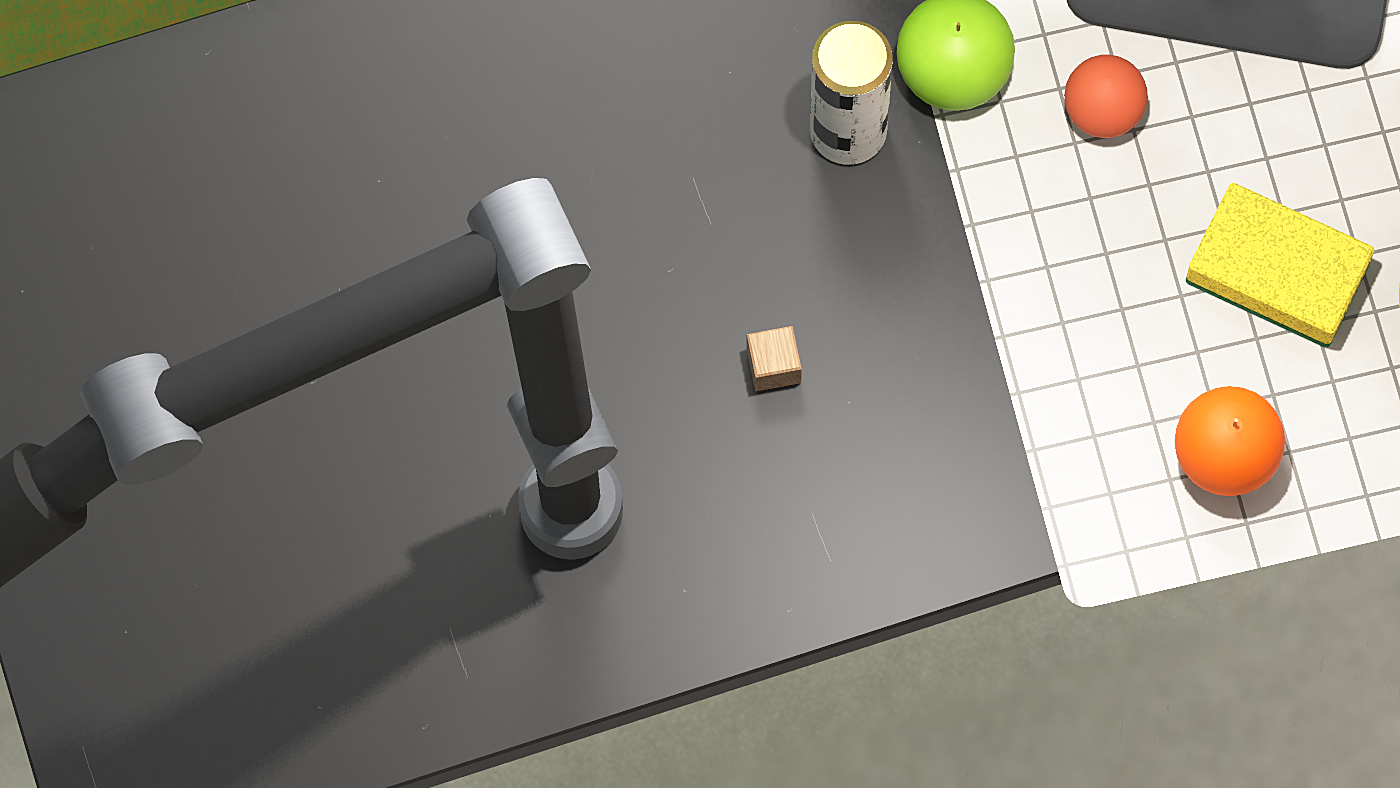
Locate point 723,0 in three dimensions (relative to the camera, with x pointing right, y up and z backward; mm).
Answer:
(16, 273, -3328)

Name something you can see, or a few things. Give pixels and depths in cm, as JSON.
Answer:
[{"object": "block", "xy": [774, 358], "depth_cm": 320.9}, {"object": "ball", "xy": [1105, 96], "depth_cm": 324.3}]

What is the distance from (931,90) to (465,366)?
367 millimetres

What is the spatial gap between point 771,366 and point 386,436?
26.3cm

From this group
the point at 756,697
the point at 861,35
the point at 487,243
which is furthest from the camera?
the point at 756,697

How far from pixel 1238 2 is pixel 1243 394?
30.7 centimetres

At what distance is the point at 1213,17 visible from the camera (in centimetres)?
330.9

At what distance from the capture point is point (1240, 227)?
127.39 inches

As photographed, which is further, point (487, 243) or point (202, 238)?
point (202, 238)

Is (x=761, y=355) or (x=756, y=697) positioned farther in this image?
(x=756, y=697)

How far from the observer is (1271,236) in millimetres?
3233

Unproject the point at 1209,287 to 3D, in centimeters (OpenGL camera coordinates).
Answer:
(34.4, 7.2, -324.2)

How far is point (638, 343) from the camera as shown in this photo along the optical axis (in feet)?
10.65

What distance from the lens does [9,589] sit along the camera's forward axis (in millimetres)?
3194

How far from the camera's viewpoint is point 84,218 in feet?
10.76

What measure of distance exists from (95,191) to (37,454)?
1.823ft

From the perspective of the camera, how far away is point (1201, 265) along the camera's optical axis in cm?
322.7

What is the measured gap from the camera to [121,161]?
3.29 meters
